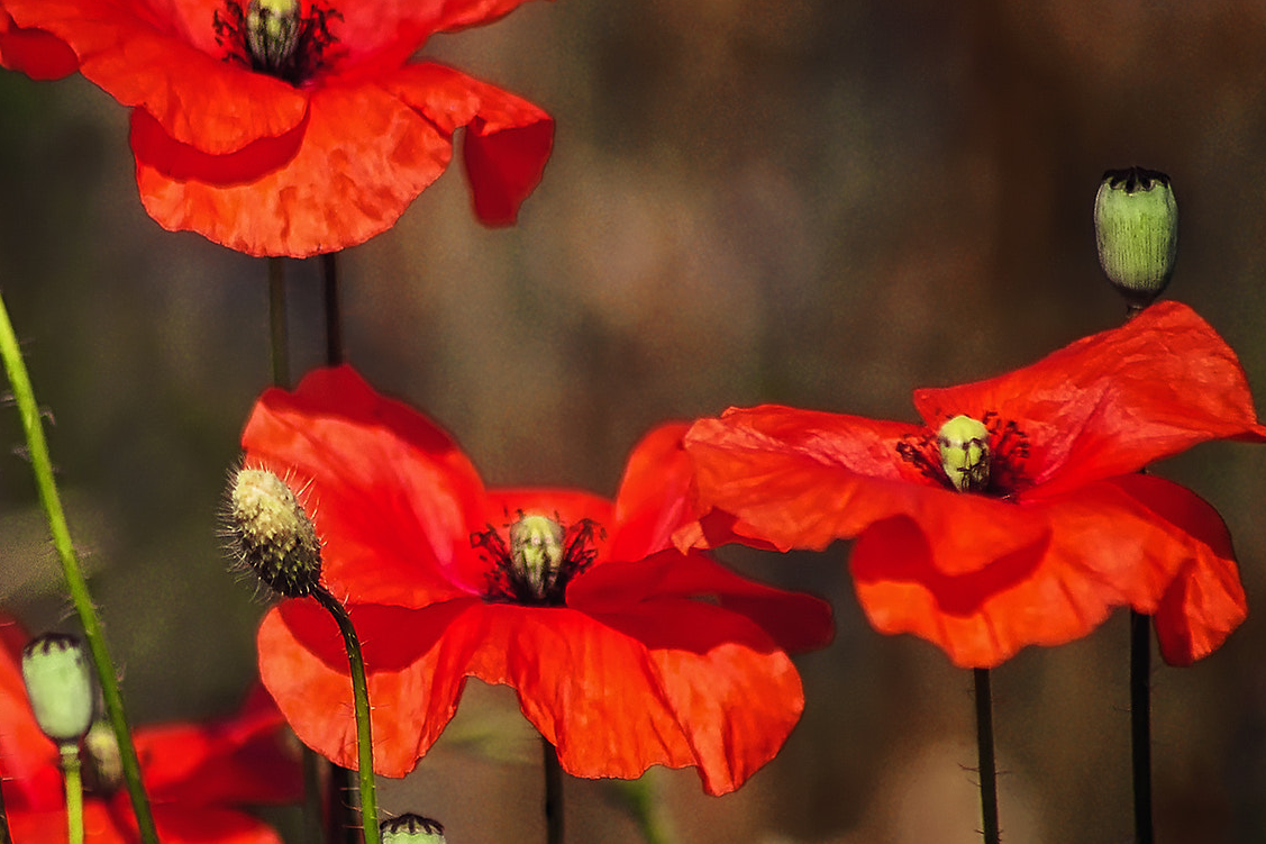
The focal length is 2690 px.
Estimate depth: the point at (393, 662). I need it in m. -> approximately 0.339 metres
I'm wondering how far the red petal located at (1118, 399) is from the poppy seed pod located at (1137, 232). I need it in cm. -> approximately 2.1 centimetres
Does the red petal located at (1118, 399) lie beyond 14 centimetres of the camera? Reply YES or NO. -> YES
